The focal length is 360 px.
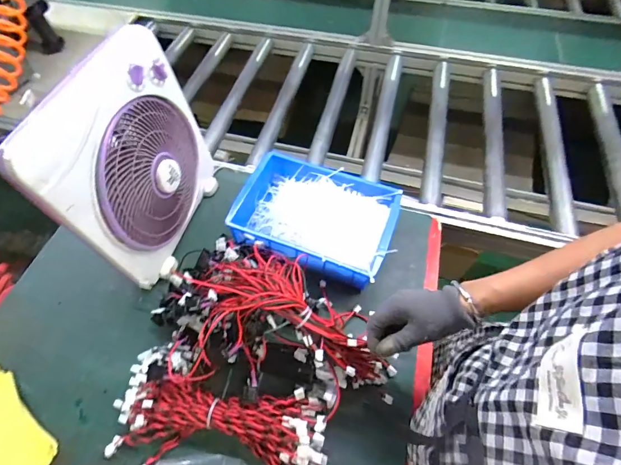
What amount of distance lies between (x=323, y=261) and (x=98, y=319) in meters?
0.44

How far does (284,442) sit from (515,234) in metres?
0.64

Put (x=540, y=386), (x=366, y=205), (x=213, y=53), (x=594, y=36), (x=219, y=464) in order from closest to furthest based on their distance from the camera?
(x=540, y=386) → (x=219, y=464) → (x=366, y=205) → (x=213, y=53) → (x=594, y=36)

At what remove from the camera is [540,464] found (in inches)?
9.34

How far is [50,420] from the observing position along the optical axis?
56.8cm

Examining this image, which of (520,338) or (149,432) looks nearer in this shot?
(520,338)

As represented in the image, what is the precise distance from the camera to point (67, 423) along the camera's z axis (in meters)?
0.57

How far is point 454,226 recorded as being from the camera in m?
0.82

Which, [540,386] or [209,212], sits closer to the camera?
[540,386]

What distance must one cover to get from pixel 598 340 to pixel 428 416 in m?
0.26

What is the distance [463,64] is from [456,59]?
0.03 meters

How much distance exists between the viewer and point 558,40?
1.34m

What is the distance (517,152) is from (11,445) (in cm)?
218.0

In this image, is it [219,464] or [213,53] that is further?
[213,53]

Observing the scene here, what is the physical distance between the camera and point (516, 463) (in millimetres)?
258

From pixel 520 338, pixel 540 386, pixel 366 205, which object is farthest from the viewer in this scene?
pixel 366 205

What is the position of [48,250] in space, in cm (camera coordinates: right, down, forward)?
(-54.6, 3.7, 72.1)

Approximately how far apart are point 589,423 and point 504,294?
23.8 cm

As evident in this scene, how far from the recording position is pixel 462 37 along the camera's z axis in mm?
1350

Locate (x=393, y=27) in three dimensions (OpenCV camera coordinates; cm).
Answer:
(31.5, -78.4, 133.7)

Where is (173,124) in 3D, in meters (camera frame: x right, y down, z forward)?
(-0.253, -0.201, 0.640)

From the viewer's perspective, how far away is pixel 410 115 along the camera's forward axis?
2048mm

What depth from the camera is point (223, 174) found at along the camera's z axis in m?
0.81
